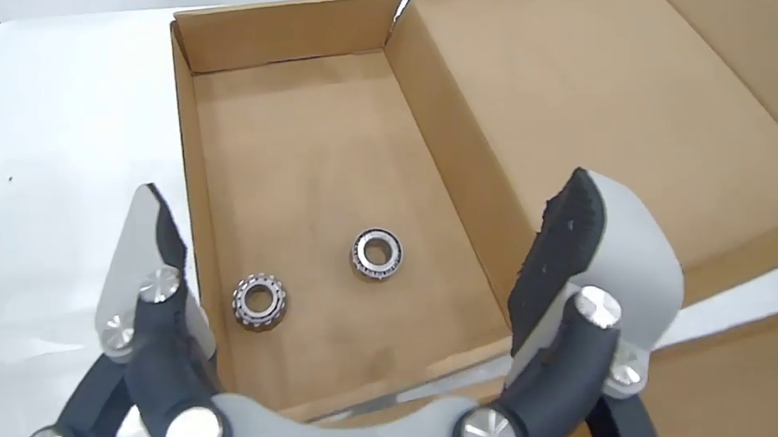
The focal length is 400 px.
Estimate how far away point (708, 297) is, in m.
0.191
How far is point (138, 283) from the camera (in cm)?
8.6
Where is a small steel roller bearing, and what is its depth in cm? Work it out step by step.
Pixel: (250, 319)
Opposite edges: (259, 273), (259, 330)
Size in the image = 330 - 273 = 57 px
Physical size ~ 3.7 cm
Depth = focal length * physical size / size in the image = 400 * 3.7 / 57 = 26.0 cm
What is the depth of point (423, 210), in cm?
32.8
